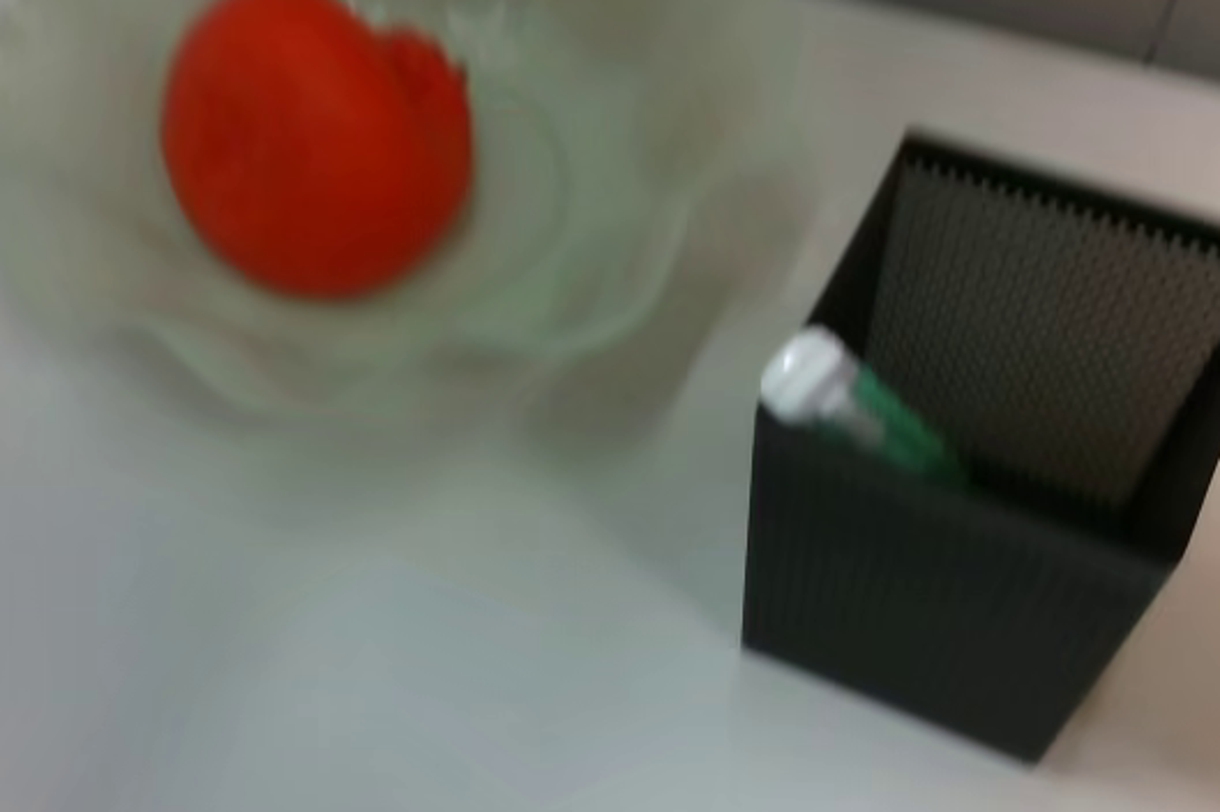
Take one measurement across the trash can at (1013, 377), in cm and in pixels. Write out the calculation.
Physical size ≈ 11.9 cm
Edges: (884, 702), (1089, 188)
Size in the image = √((1089 − 884)² + (702 − 188)²) = 553 px
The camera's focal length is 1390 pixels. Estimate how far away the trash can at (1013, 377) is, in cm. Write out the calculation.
Depth = focal length × physical size ÷ size in the image = 1390 × 11.9 ÷ 553 = 29.9 cm
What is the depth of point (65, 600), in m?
0.36
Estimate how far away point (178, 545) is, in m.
0.36
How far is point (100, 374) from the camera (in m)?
0.39
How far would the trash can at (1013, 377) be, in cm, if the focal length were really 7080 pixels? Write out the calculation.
Depth = focal length × physical size ÷ size in the image = 7080 × 11.9 ÷ 553 = 152.4 cm
